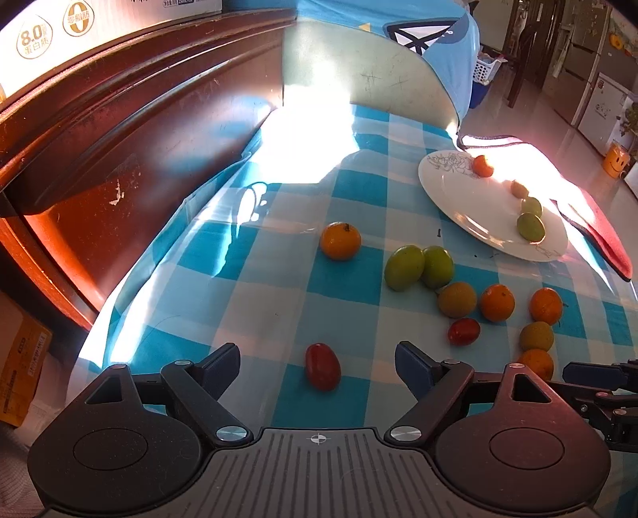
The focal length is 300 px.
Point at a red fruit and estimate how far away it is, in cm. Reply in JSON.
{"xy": [322, 365], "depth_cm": 17.2}
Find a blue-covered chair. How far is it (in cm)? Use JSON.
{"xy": [456, 59], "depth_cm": 33.3}
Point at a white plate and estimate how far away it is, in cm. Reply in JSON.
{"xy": [463, 191], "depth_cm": 30.8}
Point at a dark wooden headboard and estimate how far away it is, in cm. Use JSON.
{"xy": [120, 132], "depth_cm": 14.8}
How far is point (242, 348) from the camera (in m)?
0.192
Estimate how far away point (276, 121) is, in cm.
39.5
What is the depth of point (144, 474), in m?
0.041
